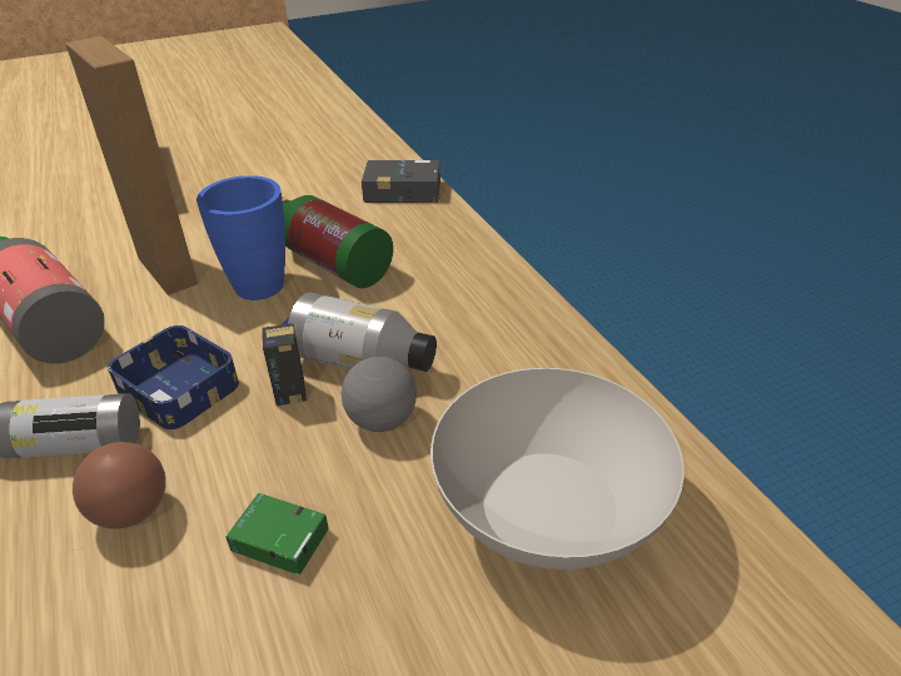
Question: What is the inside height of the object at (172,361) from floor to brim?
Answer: 25 millimetres.

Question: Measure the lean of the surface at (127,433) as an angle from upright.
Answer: 0°.

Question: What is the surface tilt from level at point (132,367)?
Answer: 90°.

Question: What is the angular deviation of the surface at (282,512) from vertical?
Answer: 90°.

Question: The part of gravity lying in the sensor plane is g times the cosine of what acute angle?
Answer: 39°.

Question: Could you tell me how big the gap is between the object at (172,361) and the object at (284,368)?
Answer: 31 millimetres.

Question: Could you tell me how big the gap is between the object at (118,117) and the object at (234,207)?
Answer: 25 millimetres.

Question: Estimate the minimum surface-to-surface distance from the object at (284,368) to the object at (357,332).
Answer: 8 millimetres.

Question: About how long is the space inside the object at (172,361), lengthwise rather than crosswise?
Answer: 76 millimetres.

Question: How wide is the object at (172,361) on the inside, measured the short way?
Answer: 67 millimetres.

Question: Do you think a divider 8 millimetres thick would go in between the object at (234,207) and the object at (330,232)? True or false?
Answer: True.

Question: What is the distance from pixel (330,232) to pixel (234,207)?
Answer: 96 millimetres.

